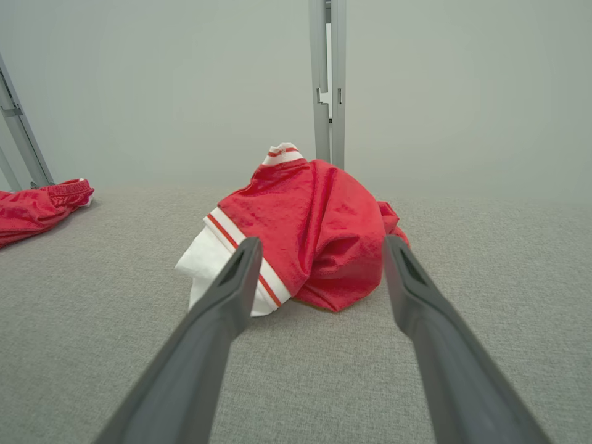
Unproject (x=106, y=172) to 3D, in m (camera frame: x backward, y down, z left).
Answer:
(-1.051, -0.168, 0.640)

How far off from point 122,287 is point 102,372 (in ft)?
0.318

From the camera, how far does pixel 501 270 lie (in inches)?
11.61

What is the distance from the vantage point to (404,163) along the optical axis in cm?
75.9

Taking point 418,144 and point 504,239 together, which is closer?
point 504,239

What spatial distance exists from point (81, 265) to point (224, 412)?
26.4 cm

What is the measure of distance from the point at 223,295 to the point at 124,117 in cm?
103.2

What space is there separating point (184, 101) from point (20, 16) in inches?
21.94

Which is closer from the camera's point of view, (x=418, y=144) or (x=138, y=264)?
(x=138, y=264)

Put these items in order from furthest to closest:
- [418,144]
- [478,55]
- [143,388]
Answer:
[418,144] > [478,55] > [143,388]

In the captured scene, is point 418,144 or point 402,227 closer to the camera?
point 402,227

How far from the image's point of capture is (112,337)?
267 mm

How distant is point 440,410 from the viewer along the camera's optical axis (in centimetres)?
6.1

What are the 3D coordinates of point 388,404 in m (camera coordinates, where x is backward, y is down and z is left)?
(-0.199, 0.122, -0.062)

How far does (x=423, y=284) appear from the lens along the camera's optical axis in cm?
8.5

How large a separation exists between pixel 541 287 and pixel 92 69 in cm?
113.7

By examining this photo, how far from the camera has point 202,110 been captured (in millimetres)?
851

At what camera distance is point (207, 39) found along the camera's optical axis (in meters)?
0.758

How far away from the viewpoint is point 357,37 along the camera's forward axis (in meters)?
0.662

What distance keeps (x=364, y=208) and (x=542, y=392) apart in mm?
178

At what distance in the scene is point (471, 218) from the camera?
15.57 inches

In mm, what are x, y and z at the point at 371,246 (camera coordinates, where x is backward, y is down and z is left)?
(-232, 19, -58)

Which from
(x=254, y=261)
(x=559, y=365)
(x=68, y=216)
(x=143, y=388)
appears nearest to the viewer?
(x=143, y=388)
